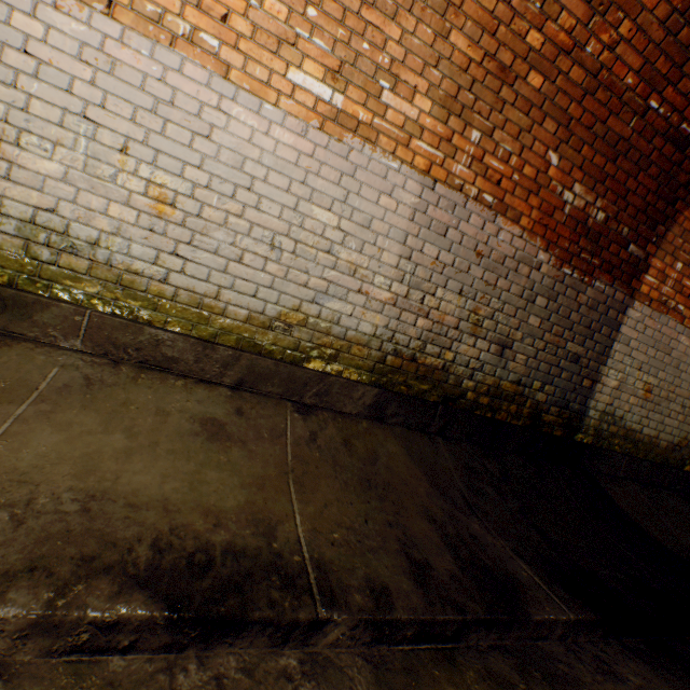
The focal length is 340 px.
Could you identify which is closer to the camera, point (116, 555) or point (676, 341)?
point (116, 555)

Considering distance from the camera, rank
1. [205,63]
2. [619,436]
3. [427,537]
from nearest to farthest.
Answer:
[427,537] → [205,63] → [619,436]

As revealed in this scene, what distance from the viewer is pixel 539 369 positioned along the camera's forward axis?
10.8 ft

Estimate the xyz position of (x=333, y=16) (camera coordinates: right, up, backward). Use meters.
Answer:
(-0.07, 2.09, -2.20)

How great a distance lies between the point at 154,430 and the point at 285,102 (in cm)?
213

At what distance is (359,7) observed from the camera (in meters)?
2.23

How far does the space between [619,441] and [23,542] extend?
16.1 ft

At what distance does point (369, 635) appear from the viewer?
4.01ft

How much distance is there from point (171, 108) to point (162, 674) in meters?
2.60

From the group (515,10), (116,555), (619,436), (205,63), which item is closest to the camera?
(116,555)

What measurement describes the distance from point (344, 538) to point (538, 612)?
0.91 meters

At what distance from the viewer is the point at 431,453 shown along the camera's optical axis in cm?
257

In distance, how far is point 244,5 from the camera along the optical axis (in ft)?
6.75

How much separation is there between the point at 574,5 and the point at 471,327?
238 centimetres

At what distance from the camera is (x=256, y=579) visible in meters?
1.20

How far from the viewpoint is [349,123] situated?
2369 millimetres

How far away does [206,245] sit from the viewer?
2.21m

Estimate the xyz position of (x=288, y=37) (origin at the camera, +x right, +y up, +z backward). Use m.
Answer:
(-0.35, 1.93, -2.16)

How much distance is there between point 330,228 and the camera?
8.03 ft

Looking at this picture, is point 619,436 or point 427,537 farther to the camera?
point 619,436

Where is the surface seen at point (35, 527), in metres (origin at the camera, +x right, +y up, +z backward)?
(-0.99, -0.58, -1.10)

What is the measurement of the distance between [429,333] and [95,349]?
2.30 metres
